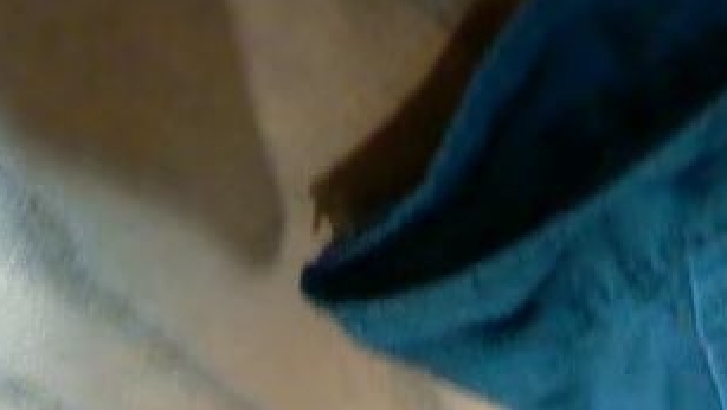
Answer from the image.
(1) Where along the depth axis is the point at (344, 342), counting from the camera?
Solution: Its depth is about 12.8 cm.
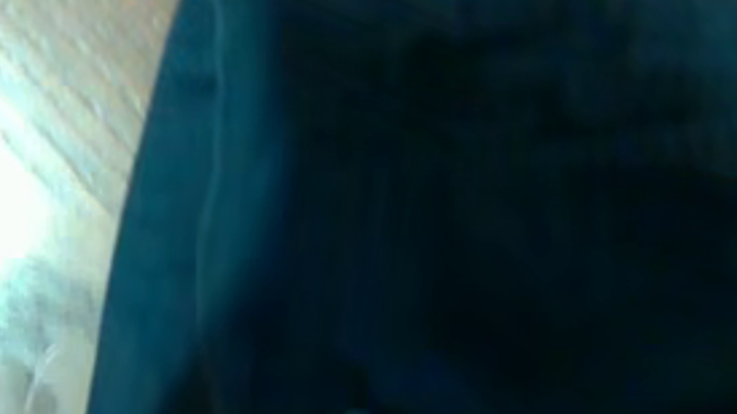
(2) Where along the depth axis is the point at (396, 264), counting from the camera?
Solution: Its depth is about 24.3 cm.
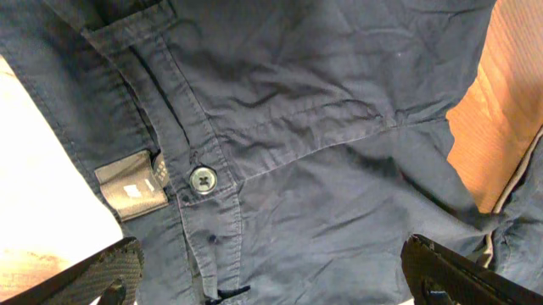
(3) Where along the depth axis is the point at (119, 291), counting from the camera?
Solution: Its depth is about 8.2 cm.
